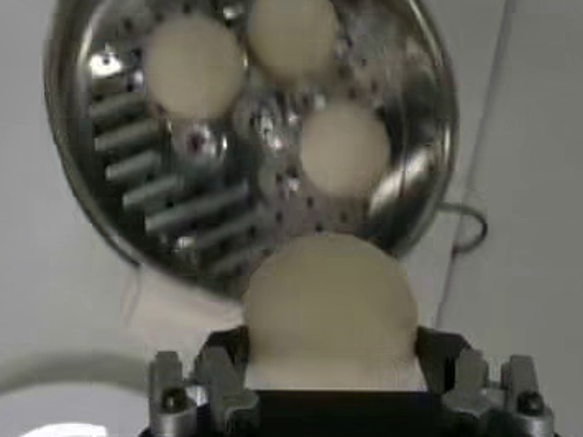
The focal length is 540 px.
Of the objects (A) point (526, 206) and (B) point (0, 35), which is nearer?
(B) point (0, 35)

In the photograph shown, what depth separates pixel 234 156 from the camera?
42.6 cm

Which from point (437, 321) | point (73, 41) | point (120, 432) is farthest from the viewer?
point (437, 321)

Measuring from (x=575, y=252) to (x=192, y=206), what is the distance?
0.533 m

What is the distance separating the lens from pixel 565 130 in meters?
0.711

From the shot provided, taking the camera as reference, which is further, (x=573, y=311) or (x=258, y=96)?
(x=573, y=311)

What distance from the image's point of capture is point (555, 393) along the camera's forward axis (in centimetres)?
65.9

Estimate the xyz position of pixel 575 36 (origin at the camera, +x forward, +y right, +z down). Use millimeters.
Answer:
(736, 400, -255)

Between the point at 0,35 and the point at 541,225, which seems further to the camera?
the point at 541,225

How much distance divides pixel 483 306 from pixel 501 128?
0.227 metres

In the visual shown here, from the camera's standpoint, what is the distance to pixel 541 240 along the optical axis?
0.681 meters

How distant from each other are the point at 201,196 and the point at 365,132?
13.5cm

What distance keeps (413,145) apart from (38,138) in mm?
354

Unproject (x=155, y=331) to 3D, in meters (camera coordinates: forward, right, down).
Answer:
(0.345, -0.086, 0.071)

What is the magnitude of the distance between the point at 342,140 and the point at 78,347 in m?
0.314

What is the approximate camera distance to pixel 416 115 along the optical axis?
0.424 metres

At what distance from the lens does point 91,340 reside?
1.682ft

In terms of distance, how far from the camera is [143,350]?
1.724 feet

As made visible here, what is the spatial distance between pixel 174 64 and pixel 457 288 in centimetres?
42.2

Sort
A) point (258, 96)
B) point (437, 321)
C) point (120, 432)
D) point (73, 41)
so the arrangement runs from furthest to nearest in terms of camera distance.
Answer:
point (437, 321)
point (120, 432)
point (258, 96)
point (73, 41)

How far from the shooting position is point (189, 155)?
414 millimetres

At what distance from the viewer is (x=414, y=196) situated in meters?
0.405

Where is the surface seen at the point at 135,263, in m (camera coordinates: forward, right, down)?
(0.343, -0.098, 0.028)
